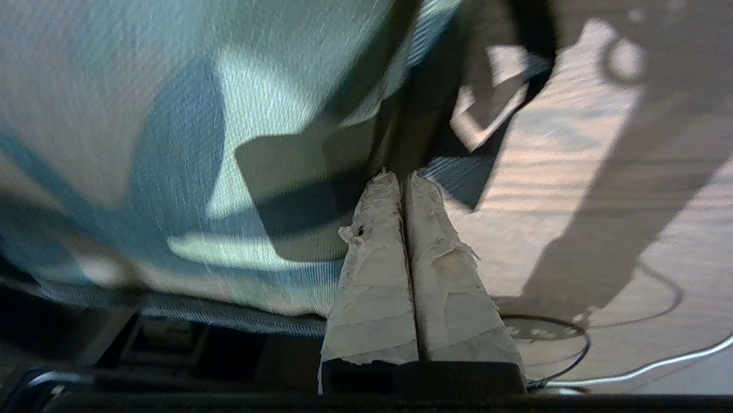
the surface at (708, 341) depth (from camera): 53 centimeters
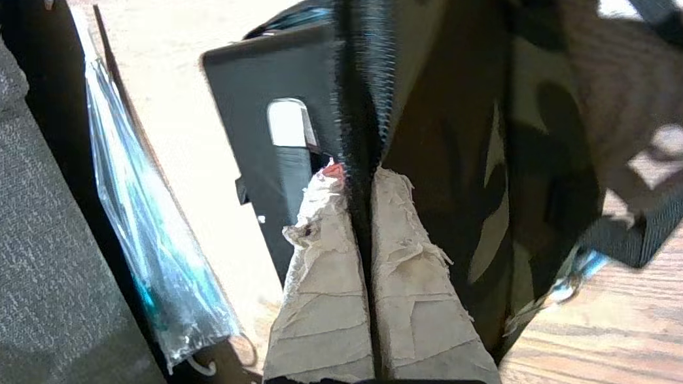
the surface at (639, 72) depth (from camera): 31 centimeters
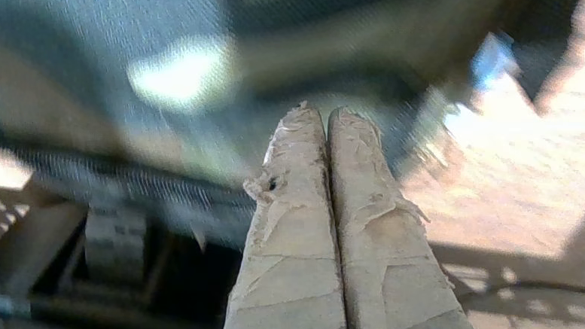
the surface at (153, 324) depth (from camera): 33 centimeters
